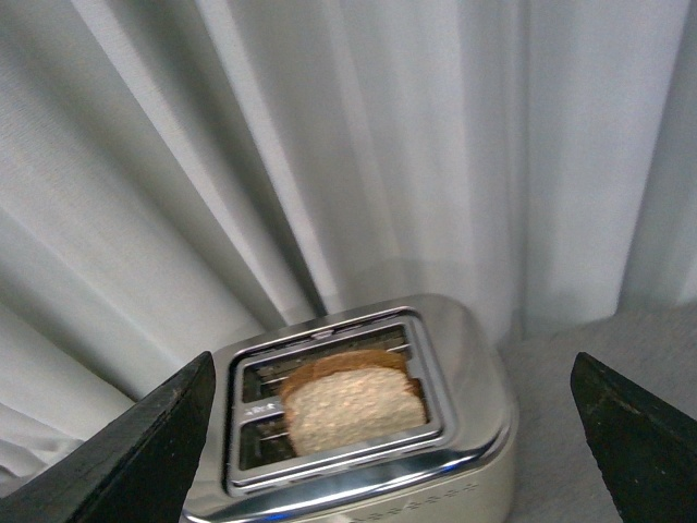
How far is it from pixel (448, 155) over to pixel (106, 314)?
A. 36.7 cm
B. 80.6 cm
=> A
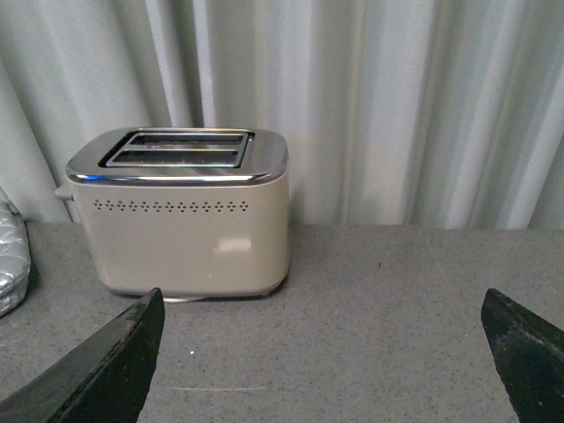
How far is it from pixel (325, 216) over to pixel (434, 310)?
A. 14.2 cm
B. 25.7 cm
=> B
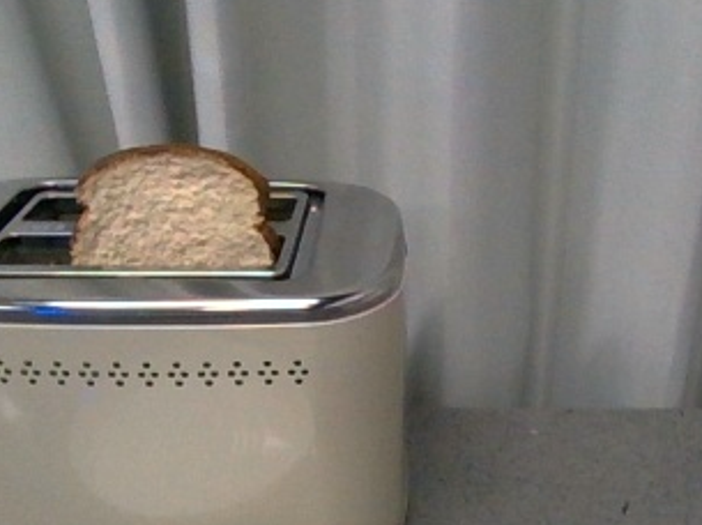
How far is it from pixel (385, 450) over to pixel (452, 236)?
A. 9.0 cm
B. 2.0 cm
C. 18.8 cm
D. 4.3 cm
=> C
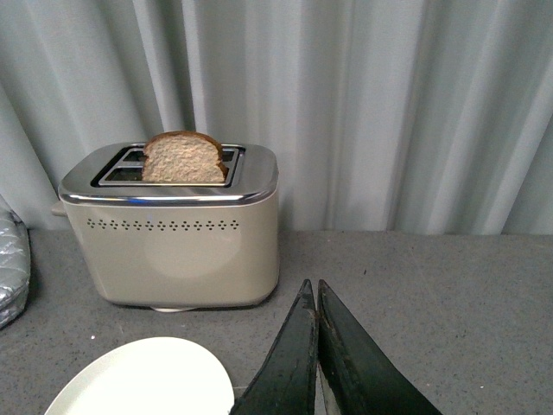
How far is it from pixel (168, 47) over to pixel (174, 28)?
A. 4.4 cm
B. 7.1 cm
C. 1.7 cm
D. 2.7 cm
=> D
